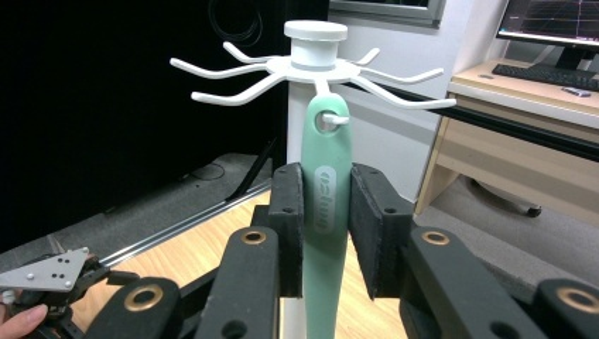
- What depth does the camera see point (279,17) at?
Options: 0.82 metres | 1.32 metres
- 1.32 metres
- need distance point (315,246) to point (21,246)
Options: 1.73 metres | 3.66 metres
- 1.73 metres
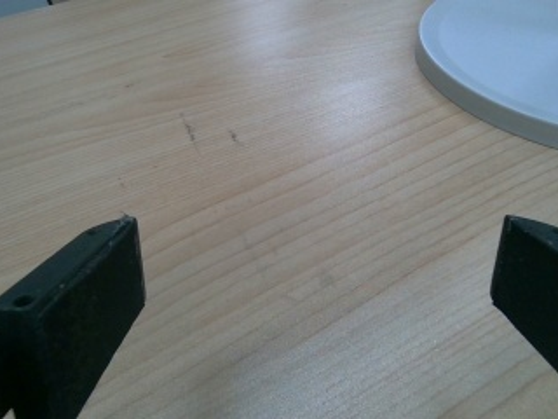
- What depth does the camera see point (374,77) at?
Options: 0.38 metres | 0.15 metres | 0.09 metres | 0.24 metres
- 0.24 metres
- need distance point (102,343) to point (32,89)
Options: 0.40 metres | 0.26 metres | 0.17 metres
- 0.26 metres
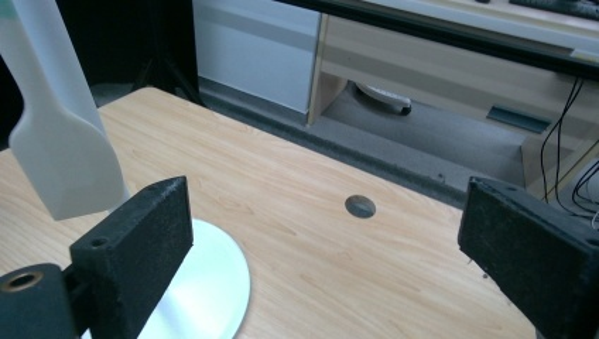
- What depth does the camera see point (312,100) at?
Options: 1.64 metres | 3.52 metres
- 1.64 metres
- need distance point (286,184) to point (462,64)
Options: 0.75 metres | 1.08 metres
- 1.08 metres
